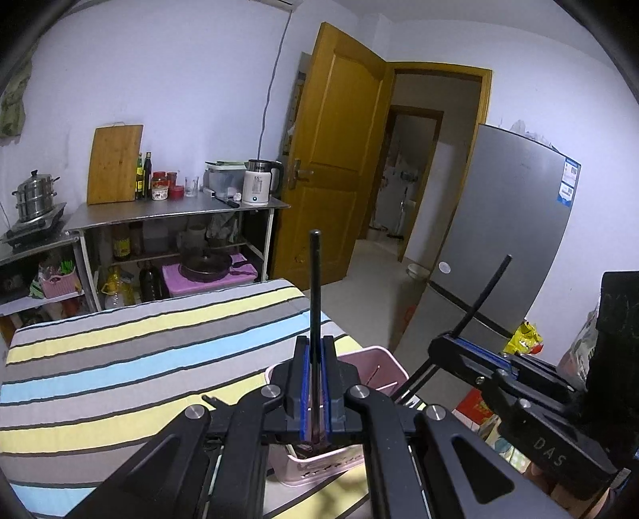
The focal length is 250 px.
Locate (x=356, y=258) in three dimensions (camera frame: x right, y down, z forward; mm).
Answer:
(464, -230, 2784)

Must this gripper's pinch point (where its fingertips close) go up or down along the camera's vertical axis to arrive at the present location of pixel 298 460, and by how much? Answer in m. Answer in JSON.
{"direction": "down", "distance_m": 0.125}

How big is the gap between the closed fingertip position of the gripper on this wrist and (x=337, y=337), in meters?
0.369

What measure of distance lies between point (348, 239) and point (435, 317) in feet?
3.772

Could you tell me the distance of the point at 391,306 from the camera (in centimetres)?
203.4

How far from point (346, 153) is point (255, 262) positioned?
3.170 feet

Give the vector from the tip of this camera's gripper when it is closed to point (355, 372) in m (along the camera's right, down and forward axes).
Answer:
(0.016, 0.003, -0.038)

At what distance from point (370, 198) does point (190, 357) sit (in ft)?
10.695

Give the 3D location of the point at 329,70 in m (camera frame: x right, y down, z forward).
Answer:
(0.078, -1.258, 1.081)

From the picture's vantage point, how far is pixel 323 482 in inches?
9.12

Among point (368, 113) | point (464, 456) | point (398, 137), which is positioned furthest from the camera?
point (398, 137)

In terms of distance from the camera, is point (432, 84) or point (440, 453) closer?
point (440, 453)

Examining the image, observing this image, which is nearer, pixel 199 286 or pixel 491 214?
pixel 491 214

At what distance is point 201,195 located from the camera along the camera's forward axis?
1.273 m

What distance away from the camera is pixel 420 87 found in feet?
6.991

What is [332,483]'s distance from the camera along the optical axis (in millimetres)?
232

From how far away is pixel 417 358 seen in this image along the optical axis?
45.99 inches

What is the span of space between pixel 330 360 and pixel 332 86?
1.615m

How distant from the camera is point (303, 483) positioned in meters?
0.226

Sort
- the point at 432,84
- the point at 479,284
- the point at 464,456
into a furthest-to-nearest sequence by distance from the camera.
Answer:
1. the point at 432,84
2. the point at 479,284
3. the point at 464,456

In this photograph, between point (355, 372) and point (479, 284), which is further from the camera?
point (479, 284)

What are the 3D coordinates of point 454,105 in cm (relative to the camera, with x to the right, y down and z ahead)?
(156.1, -196.3, 192.5)

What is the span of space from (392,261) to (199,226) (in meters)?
2.322

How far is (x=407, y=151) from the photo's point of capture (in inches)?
125.58

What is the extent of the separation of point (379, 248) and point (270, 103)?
239.2 cm

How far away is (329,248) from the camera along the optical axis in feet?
6.297

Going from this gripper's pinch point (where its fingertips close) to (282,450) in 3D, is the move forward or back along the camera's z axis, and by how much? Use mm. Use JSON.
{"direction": "forward", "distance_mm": 61}
